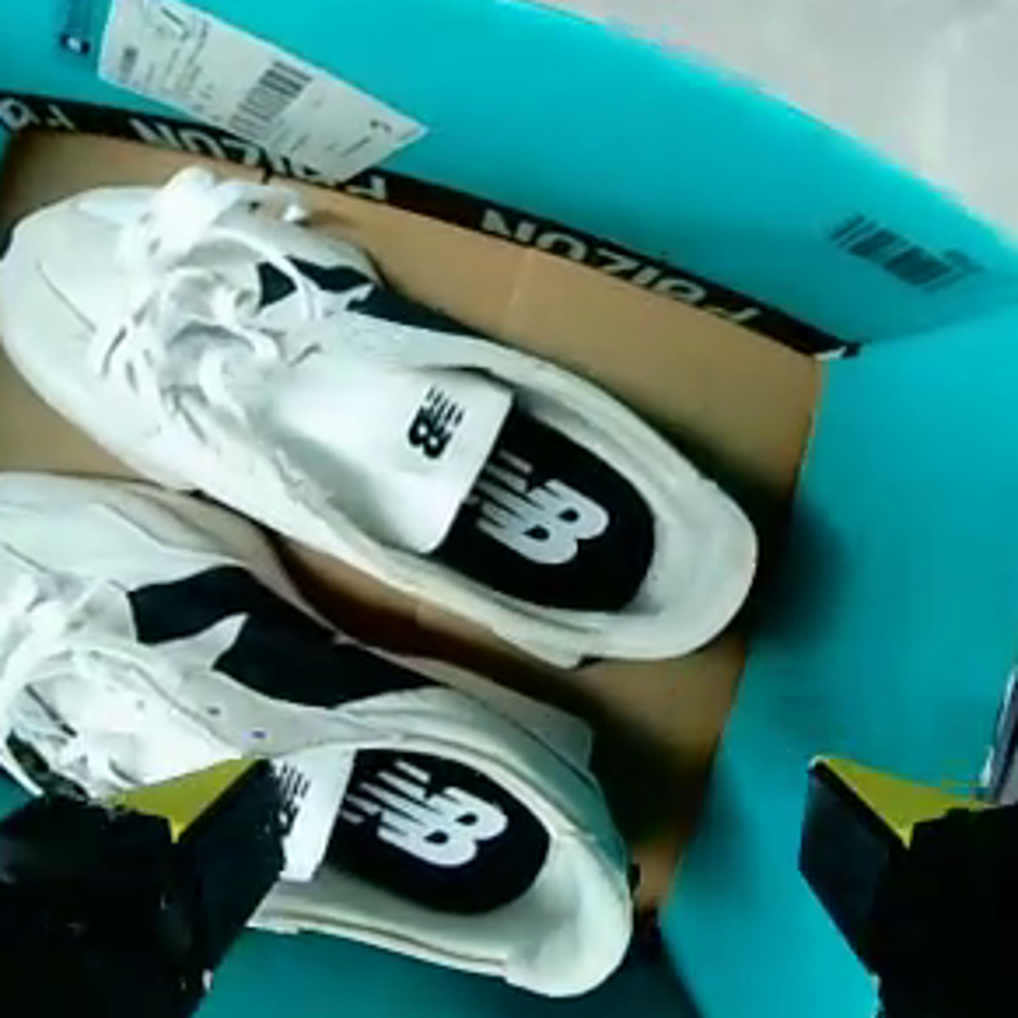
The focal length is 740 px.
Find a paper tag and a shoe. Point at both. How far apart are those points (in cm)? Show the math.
Paper tag: at (169, 50), depth: about 17.4 cm
Shoe: at (208, 337), depth: about 19.4 cm
Gap in the image plane: about 9.3 cm
Depth gap = 19.4 - 17.4 = 2.0 cm
Distance = sqrt(gap in the image plane^2 + depth gap^2) = sqrt(9.3^2 + 2.0^2) = 9.5 cm
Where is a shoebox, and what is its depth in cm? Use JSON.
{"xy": [589, 197], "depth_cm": 22.5}
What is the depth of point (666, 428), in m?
0.297
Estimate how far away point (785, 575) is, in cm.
29.2
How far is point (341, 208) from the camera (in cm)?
27.5
